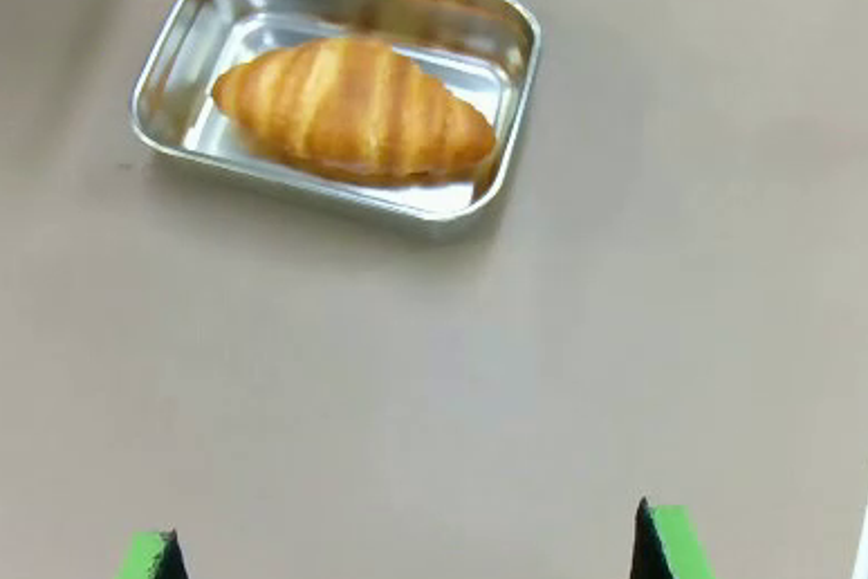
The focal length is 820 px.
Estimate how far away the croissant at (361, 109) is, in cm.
42.1
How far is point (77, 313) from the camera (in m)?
0.41
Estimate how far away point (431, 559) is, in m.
0.37
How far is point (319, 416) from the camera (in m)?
0.39
